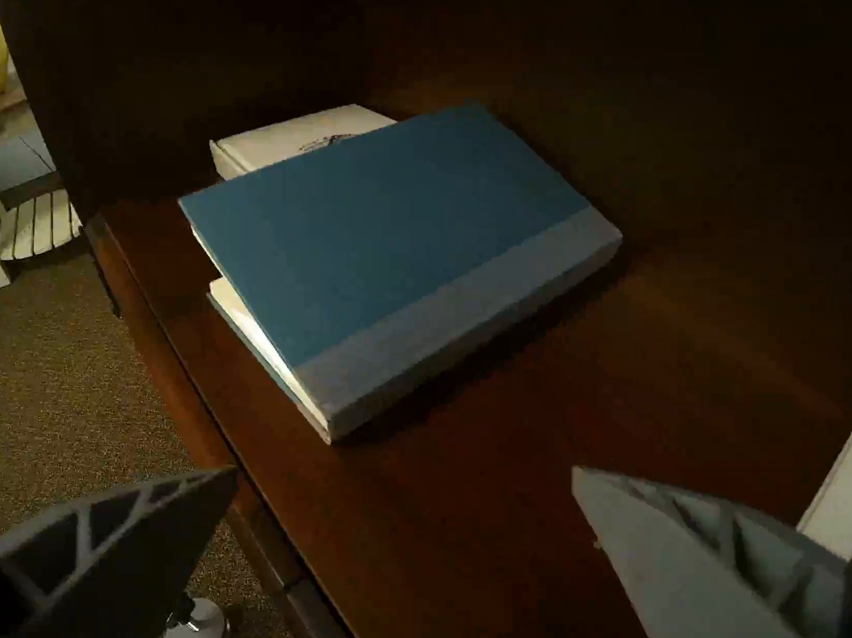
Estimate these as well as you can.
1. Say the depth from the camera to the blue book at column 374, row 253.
28.9 cm
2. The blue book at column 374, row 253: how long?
24.5 cm
